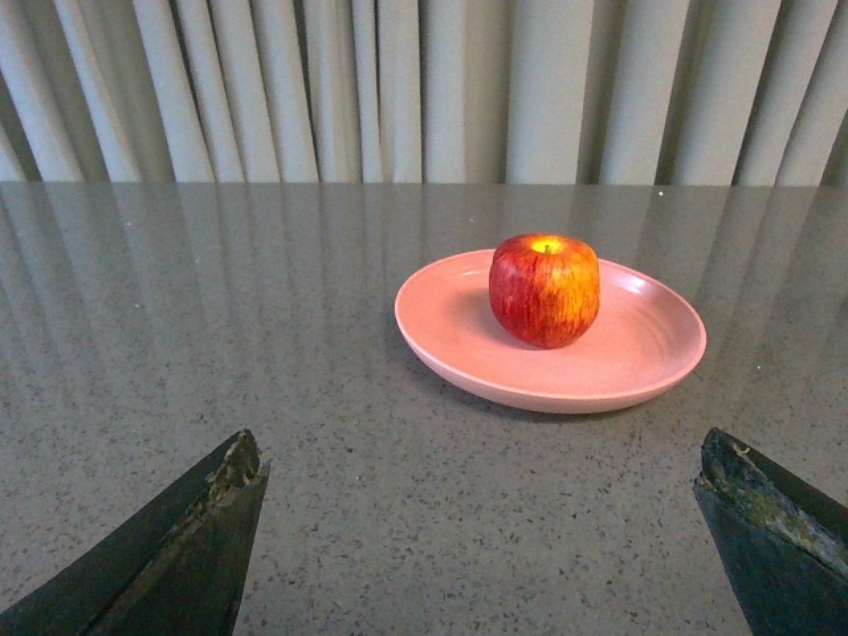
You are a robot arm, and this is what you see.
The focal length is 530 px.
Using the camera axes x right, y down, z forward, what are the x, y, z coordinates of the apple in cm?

(6.9, -2.9, 30.5)

